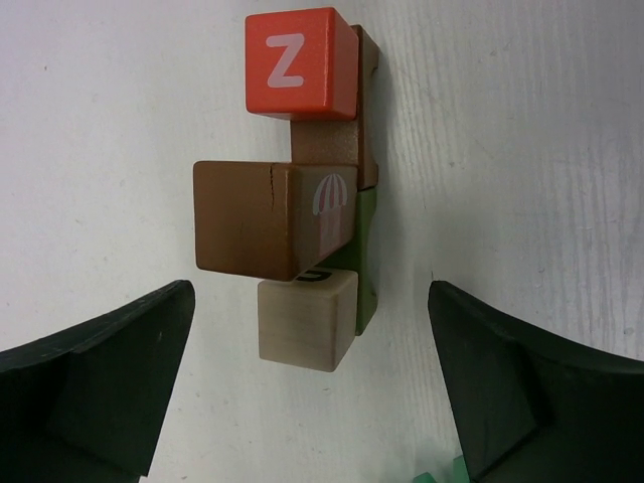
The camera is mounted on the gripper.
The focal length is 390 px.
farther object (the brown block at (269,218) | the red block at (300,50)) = The red block.
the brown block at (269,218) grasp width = 0.030m.
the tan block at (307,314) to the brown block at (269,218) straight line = 0.047m.
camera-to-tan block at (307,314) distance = 0.134m.
